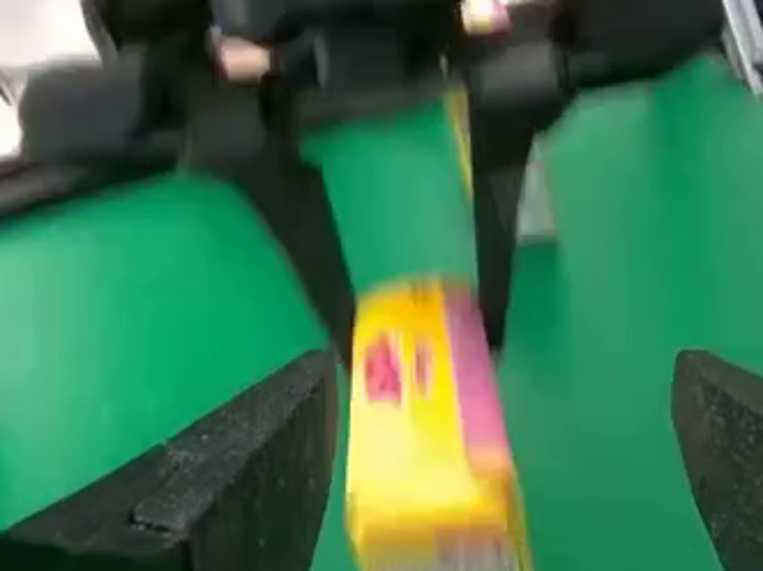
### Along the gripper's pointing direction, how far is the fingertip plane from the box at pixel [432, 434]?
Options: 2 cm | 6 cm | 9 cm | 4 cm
6 cm

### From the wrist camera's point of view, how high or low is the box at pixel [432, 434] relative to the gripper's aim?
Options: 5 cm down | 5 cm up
5 cm down

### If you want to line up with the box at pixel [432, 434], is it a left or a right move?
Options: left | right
left

